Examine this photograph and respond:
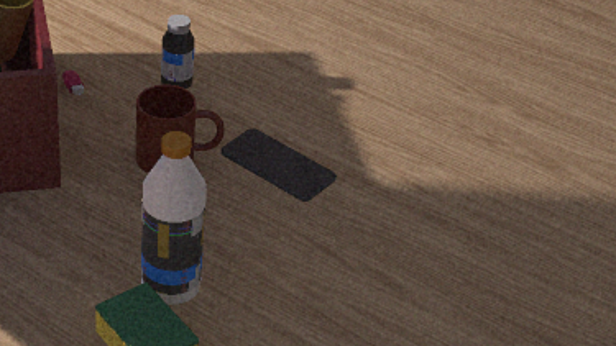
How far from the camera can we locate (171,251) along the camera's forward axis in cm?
123.9

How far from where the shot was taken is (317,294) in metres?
1.327

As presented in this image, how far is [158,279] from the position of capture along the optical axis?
4.159 feet

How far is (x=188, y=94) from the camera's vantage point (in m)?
1.451

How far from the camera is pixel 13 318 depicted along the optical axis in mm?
1247

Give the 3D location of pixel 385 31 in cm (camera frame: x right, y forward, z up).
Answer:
(11.5, 177.1, 21.1)

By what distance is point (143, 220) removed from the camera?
123.7 centimetres

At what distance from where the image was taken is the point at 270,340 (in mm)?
1265

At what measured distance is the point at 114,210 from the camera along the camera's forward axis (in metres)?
1.399

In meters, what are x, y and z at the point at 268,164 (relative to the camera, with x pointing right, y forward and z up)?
(-0.050, 1.484, 0.010)

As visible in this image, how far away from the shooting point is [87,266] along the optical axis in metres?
1.321
